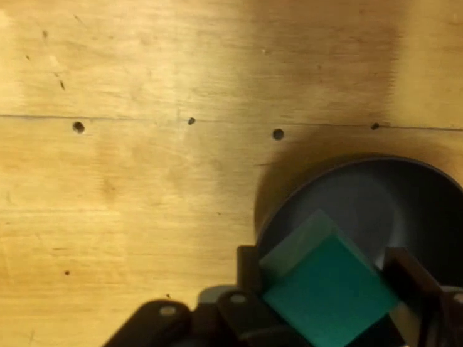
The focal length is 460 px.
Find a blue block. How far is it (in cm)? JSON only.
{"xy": [332, 294], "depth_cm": 14.7}
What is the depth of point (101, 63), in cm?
34.6
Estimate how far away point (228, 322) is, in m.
0.115
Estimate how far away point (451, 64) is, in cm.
34.9
